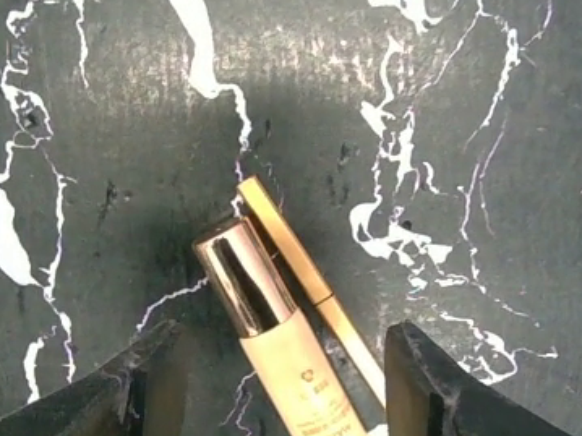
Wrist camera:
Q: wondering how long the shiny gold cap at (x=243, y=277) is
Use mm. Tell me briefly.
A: I'd put the shiny gold cap at (x=243, y=277) at 30 mm.
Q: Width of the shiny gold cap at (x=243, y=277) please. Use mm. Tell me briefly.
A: 16 mm
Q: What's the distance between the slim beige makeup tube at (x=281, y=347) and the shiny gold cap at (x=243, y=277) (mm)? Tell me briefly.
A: Looks like 21 mm.
